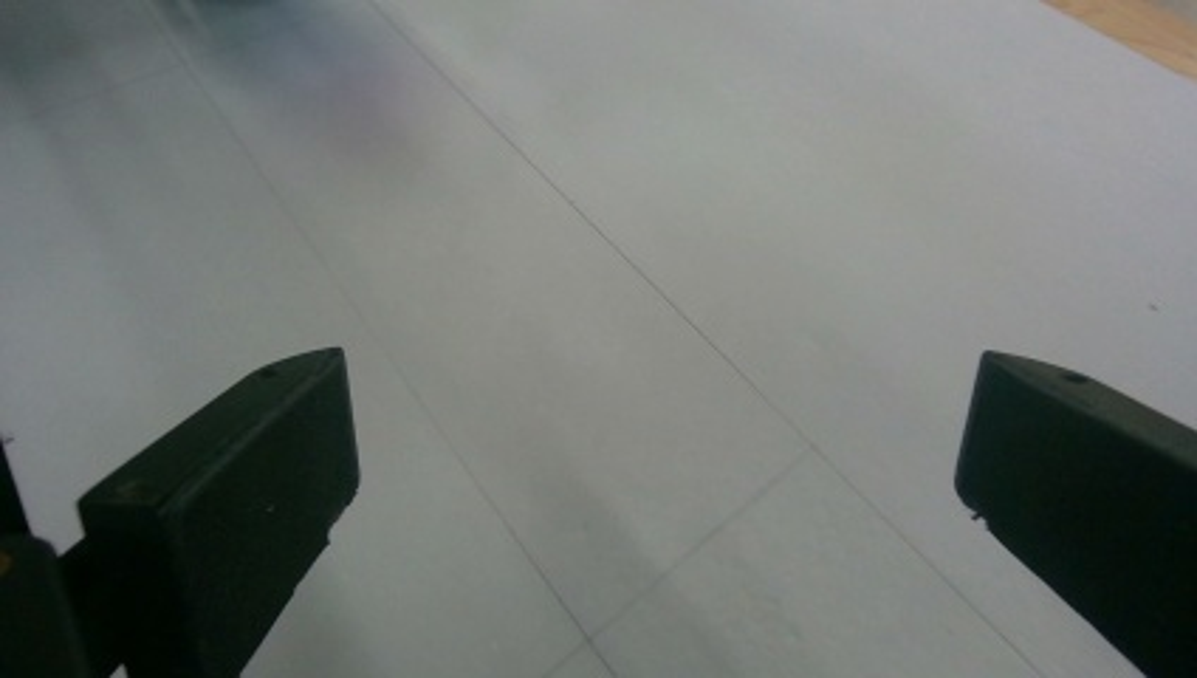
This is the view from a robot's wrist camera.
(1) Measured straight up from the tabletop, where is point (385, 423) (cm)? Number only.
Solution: 0.0
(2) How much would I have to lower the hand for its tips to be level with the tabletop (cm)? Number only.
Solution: 8.7
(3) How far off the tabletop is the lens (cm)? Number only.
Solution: 18.7
